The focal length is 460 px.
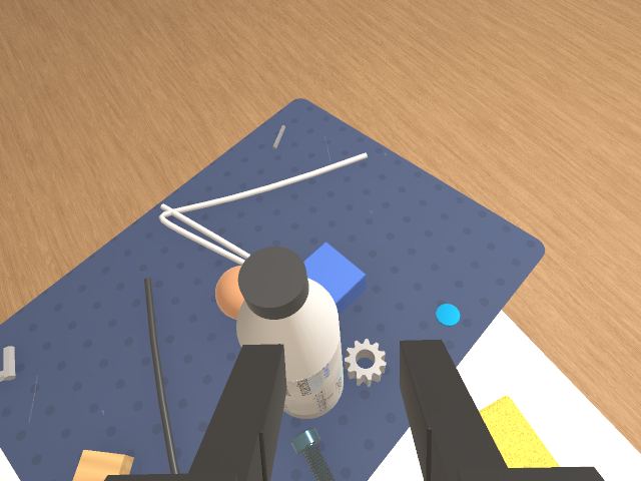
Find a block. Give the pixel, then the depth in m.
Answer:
(336, 276), 0.357 m

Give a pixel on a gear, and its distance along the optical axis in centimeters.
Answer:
[369, 354], 34.0 centimeters

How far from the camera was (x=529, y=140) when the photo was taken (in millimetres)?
1373

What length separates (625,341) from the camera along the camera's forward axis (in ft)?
3.418

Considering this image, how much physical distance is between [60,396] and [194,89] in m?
1.421

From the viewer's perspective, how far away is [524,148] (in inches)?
53.47

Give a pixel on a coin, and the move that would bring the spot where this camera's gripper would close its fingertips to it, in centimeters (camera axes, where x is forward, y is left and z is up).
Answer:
[448, 315], offset (24.4, -9.5, -2.7)

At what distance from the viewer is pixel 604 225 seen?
47.36 inches

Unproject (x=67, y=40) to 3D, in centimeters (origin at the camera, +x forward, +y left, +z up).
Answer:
(179.8, 98.8, 78.0)

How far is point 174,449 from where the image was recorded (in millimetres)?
321

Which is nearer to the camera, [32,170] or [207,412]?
[207,412]

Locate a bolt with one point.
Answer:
(312, 453)

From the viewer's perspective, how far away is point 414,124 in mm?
1439

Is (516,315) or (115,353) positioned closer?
(115,353)

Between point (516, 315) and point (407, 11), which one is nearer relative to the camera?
point (516, 315)

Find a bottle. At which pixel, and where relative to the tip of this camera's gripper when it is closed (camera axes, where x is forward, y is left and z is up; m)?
(294, 327), offset (0.096, 0.017, -0.008)

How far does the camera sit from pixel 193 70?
1650 millimetres

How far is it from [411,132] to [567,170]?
1.498 feet

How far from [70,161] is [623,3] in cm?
201.5

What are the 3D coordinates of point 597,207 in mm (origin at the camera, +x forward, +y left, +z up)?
(1234, -742, 87)

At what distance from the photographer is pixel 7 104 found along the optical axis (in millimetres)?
1618

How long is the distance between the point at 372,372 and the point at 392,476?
0.068 meters
